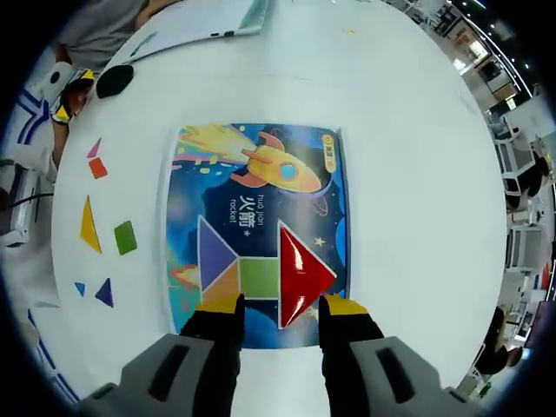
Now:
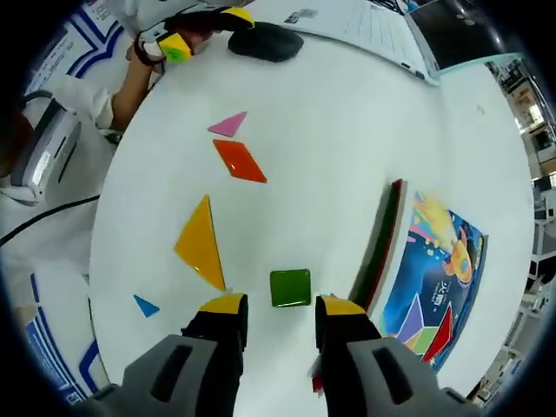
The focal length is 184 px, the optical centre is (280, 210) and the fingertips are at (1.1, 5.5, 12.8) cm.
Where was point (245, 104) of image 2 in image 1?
[102, 131]
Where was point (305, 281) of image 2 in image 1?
[129, 229]
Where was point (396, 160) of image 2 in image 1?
[182, 115]
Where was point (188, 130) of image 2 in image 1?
[78, 161]
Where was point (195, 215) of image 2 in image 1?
[84, 210]
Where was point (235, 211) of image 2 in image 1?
[98, 198]
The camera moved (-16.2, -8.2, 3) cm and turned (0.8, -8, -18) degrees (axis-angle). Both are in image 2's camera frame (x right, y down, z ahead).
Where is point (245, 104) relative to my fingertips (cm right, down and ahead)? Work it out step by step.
Same point in image 1: (102, 131)
Lens distortion: too large to triangulate
Depth by eye ≈ 15.9 cm
Right of the camera ≈ -3.5 cm
Down from the camera ≈ -10.5 cm
From the fingertips = (right, down, depth) − fingertips = (-3.5, -10.5, 15.9) − (1.1, 5.5, 12.8) = (-4.6, -16.0, 3.1) cm
Between the fingers? no
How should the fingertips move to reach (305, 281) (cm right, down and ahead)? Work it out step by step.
Same point in image 1: (129, 229)
Lens distortion: too large to triangulate
Depth by eye ≈ 14.0 cm
Right of the camera ≈ 2.0 cm
Down from the camera ≈ 5.8 cm
From the fingertips = (right, down, depth) − fingertips = (2.0, 5.8, 14.0) − (1.1, 5.5, 12.8) = (0.9, 0.3, 1.2) cm
Between the fingers? maybe
